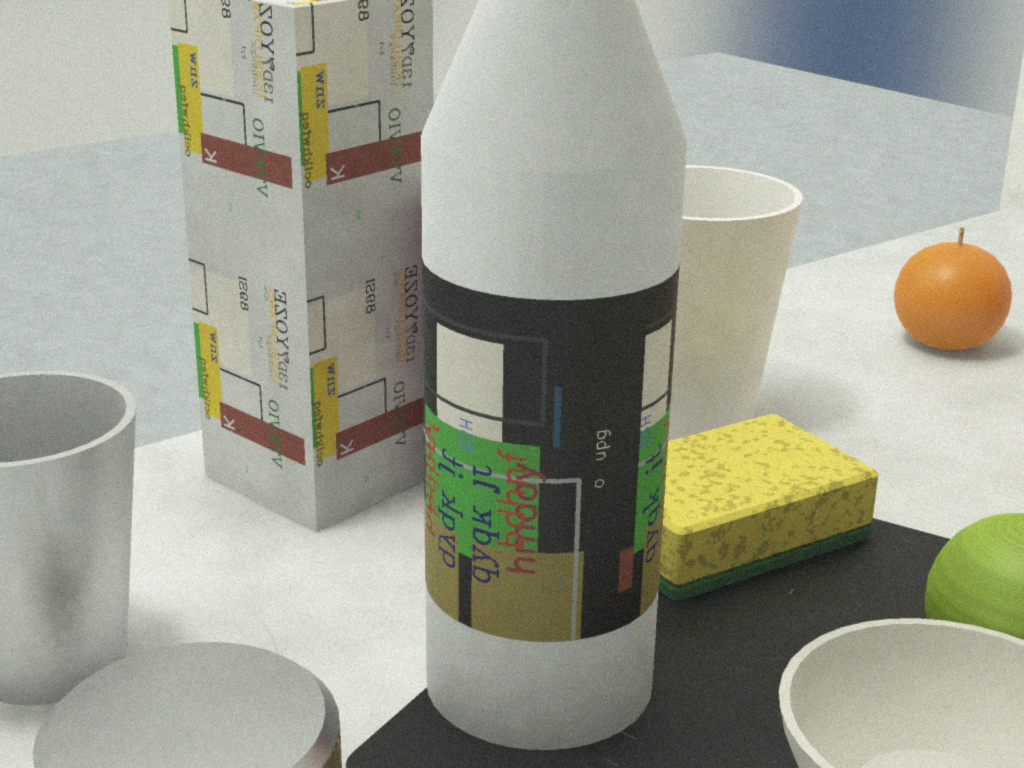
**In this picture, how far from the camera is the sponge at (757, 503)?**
54.2 cm.

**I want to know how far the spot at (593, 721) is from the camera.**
45.4 cm.

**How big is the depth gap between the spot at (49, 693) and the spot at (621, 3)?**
8.3 cm.

